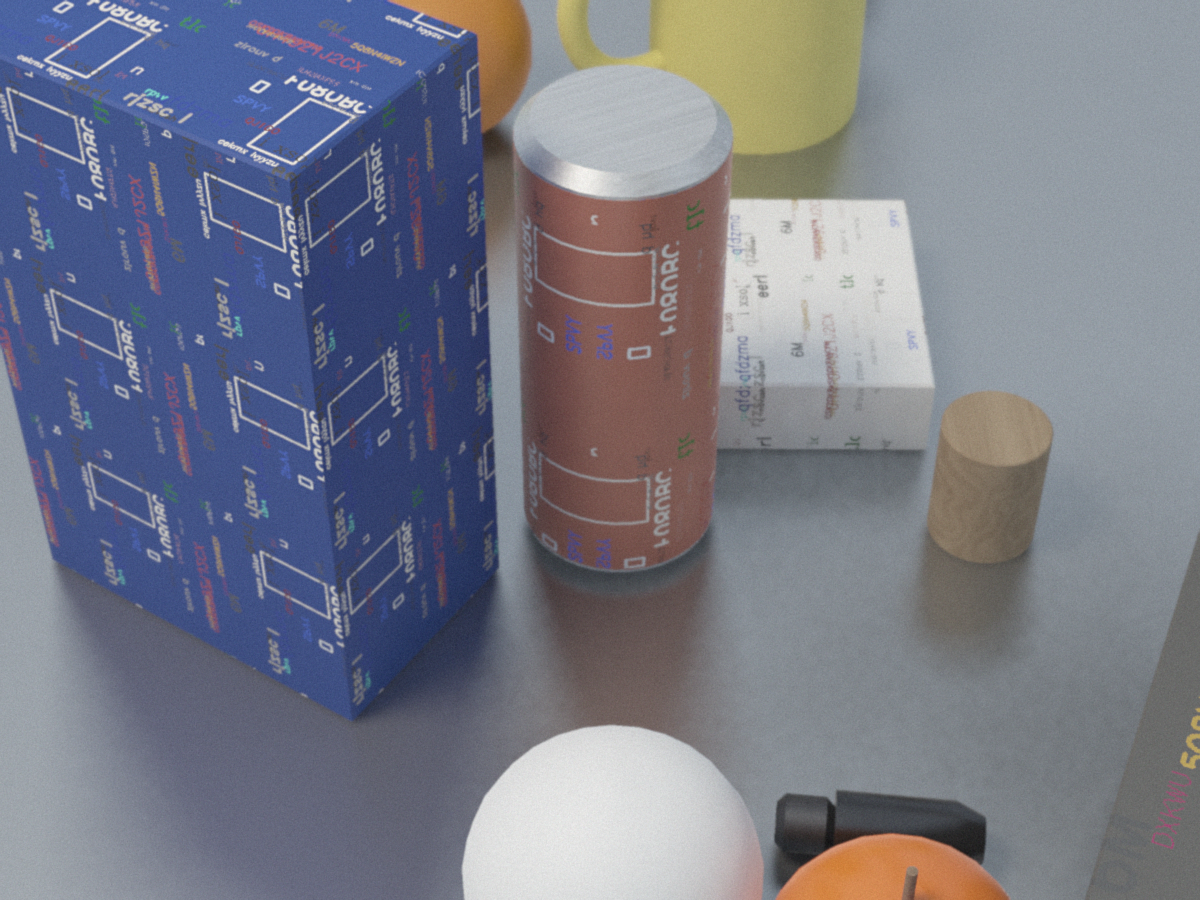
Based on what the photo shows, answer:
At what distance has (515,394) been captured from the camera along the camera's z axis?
2.146 feet

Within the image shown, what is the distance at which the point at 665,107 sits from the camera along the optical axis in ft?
1.735

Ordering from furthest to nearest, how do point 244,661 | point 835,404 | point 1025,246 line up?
point 1025,246, point 835,404, point 244,661

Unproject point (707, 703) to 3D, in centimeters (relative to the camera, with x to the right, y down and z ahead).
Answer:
(2.8, 6.5, 56.7)

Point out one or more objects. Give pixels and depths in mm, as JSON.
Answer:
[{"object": "can", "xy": [620, 312], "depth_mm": 533}, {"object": "cylinder", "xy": [989, 476], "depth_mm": 581}]

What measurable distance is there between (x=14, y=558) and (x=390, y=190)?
0.627ft

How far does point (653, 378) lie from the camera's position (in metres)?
0.549

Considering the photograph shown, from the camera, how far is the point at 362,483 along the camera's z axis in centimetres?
51.8

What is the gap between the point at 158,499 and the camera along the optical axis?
0.551 meters

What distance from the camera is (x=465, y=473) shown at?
562 mm

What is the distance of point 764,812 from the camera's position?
542 millimetres

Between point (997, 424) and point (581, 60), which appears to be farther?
point (581, 60)

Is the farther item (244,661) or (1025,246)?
(1025,246)

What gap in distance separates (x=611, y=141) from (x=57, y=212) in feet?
0.423

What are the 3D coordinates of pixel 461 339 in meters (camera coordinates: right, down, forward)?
(-0.034, -0.027, 0.532)

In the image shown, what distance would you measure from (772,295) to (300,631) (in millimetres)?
184

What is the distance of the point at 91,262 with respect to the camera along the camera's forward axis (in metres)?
0.504

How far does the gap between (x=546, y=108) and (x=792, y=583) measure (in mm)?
152
